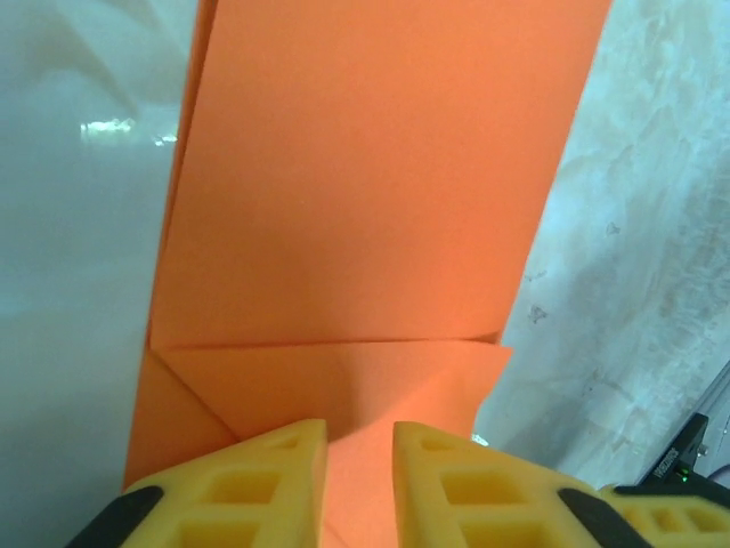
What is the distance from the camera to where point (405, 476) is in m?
0.073

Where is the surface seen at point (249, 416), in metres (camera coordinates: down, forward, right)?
(0.025, 0.083, -0.020)

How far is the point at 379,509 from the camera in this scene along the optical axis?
11.9 cm

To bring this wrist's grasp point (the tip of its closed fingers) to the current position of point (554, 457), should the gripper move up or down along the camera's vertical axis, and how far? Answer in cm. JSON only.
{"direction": "down", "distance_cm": 4.5}

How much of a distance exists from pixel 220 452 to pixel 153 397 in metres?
0.014

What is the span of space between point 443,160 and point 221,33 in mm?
53

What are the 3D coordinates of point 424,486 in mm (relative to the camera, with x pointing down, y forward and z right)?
(30, 64, 10)

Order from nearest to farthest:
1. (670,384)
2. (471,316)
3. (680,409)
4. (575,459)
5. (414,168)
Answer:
(414,168) < (471,316) < (575,459) < (670,384) < (680,409)

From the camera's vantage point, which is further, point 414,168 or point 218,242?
point 414,168

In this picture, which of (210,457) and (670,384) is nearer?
(210,457)

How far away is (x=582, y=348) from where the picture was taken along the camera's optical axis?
0.605 feet

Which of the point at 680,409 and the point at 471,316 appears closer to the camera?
the point at 471,316

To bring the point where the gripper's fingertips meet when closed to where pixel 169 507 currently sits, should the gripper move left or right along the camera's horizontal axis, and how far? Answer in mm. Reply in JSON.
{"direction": "left", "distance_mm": 26}

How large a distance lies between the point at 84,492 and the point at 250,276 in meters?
0.041

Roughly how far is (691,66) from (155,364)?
22.2cm

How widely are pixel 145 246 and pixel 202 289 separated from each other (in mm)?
11

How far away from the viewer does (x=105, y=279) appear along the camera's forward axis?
0.201 feet

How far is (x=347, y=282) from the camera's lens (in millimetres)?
91

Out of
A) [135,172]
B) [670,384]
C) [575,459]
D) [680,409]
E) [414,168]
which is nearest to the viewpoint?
[135,172]

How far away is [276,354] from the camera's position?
3.27 inches

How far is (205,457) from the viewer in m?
0.073

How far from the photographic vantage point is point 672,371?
30.6cm

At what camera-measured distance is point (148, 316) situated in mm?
67

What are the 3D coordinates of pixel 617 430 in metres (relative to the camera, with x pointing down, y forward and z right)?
(0.088, 0.256, 0.149)

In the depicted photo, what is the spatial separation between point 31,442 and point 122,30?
0.183 feet

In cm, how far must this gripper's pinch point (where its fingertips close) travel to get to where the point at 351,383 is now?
1.2

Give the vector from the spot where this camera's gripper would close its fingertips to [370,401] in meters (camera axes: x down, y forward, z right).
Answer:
(-0.006, 0.009, 0.002)
